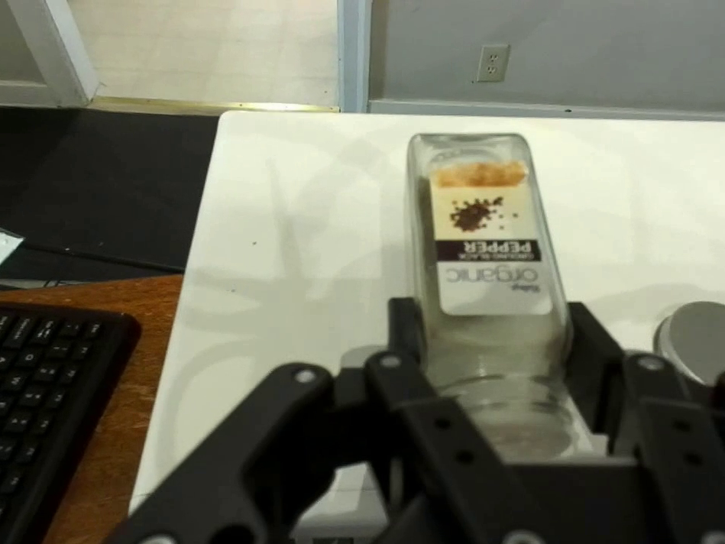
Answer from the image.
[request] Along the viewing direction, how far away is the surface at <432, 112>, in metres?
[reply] about 1.770 metres
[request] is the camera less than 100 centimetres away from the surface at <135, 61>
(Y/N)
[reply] N
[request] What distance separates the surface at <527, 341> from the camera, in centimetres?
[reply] about 14.7 centimetres
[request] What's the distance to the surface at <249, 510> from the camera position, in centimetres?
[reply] about 8.5 centimetres
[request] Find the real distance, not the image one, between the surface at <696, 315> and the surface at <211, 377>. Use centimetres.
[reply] about 19.0 centimetres
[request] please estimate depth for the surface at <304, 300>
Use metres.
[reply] about 0.232 metres
